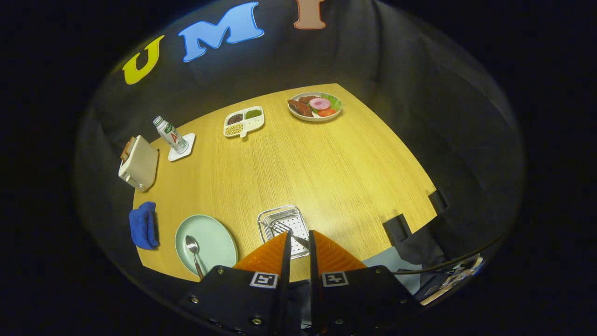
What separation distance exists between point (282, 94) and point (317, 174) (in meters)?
0.491

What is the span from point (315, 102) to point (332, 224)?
506 mm

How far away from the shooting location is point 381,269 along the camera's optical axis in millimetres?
60

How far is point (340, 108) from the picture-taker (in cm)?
50.8

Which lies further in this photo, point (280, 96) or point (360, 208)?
point (280, 96)

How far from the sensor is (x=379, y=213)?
0.323 metres

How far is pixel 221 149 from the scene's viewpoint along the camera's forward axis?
1.486ft

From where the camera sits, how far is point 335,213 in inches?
13.21

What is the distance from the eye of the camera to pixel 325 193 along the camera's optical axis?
36.6 centimetres

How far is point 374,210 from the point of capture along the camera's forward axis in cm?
32.9

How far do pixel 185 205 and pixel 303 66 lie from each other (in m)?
0.776

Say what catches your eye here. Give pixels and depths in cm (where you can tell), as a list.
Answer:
- wooden table (326, 163): 41.5 cm
- bottle (171, 134)
- wire cutlery holder (283, 224)
- green plate (221, 243): 28.7 cm
- blue cloth (143, 225)
- spoon (195, 249): 26.5 cm

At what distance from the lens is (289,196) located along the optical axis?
36.7 centimetres

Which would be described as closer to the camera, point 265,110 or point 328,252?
point 328,252

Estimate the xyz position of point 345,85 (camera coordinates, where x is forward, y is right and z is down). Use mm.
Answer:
(669, 232, -532)

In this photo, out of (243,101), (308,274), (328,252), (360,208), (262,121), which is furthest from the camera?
(243,101)

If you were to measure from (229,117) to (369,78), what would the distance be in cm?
71.9

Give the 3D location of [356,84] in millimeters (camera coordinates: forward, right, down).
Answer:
(645, 291, -538)
